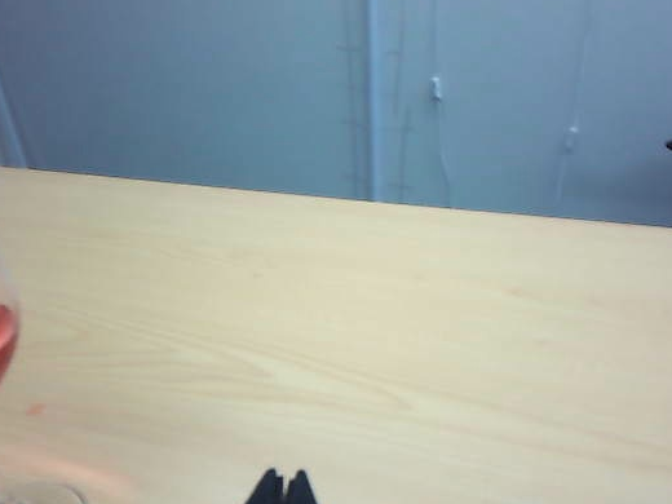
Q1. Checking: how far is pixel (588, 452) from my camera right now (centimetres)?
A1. 37.5

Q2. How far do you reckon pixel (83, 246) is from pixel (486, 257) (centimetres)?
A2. 46.6

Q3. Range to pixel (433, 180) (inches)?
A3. 85.6

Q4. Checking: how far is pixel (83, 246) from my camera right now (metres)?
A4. 0.701

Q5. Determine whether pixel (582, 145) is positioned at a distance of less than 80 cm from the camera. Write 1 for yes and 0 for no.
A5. 0

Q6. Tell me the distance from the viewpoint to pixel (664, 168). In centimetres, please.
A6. 190.5

